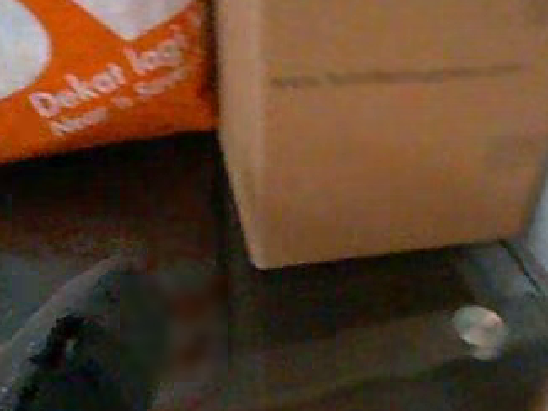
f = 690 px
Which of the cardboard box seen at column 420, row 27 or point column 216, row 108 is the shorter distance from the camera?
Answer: The cardboard box seen at column 420, row 27
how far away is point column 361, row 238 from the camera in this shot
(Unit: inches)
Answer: About 15.5 inches
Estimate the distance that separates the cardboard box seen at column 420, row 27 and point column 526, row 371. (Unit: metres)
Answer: About 0.207 metres
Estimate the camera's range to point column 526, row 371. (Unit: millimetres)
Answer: About 384 millimetres
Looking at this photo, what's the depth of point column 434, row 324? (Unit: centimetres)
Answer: About 37.4 centimetres
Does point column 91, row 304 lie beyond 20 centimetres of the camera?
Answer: No
